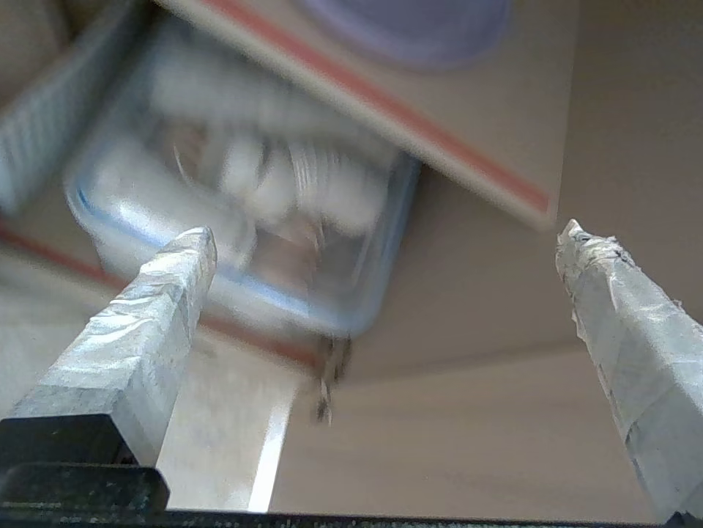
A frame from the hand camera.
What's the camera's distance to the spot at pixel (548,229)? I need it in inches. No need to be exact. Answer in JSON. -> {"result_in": 13}
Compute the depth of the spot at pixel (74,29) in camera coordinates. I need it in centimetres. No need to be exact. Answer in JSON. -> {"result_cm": 47}
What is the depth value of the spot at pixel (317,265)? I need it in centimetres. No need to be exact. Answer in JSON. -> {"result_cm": 47}
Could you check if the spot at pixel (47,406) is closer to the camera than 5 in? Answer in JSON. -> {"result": true}
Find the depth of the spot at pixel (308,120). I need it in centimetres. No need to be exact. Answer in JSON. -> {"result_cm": 52}
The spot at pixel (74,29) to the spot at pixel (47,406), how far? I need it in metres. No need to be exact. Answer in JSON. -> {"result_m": 0.53}
